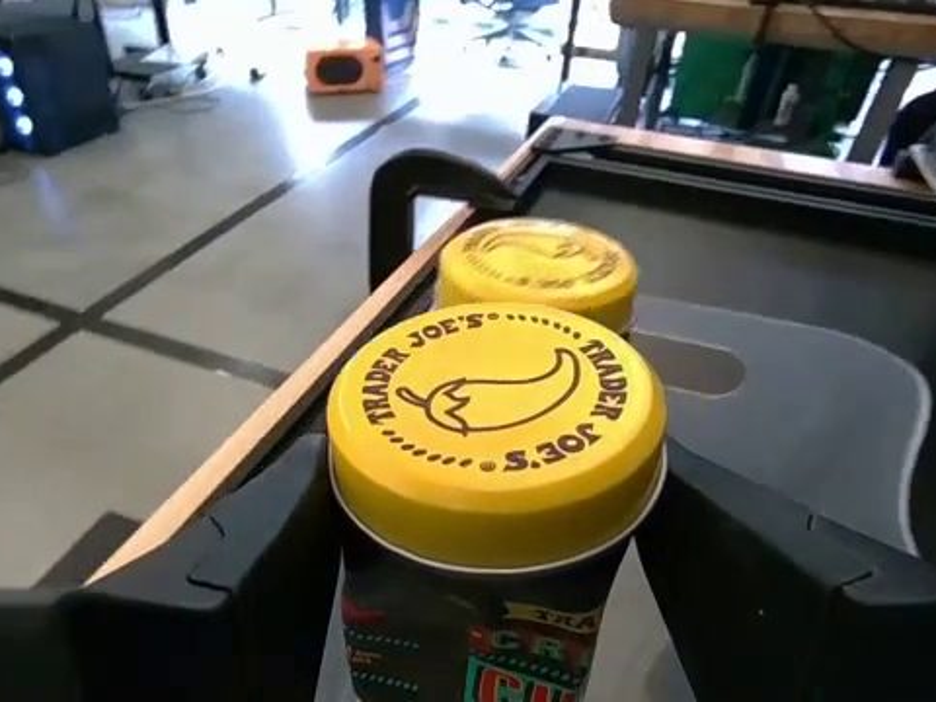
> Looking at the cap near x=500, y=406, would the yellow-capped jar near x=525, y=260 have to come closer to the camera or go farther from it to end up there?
Closer
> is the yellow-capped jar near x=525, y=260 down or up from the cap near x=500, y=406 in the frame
Up
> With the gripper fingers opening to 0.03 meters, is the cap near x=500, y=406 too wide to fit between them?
Yes
